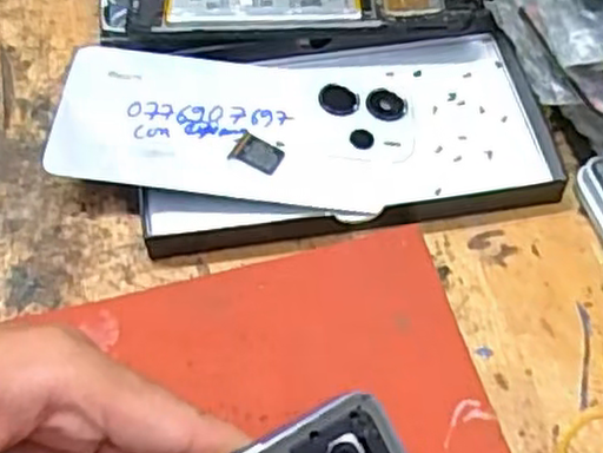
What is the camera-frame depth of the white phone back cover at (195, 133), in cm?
37.9
